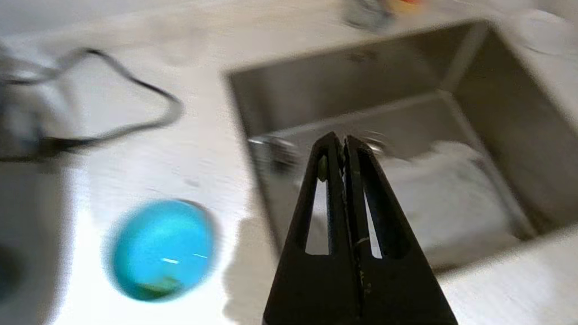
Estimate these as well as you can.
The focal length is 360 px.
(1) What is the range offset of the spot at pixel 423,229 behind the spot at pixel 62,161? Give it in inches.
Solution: My estimate is 7.1 inches.
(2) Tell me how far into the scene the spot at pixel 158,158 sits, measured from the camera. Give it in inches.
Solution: 19.4 inches.
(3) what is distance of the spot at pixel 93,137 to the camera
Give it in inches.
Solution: It's about 19.7 inches away.
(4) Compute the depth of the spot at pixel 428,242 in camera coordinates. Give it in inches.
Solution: Depth: 25.7 inches.
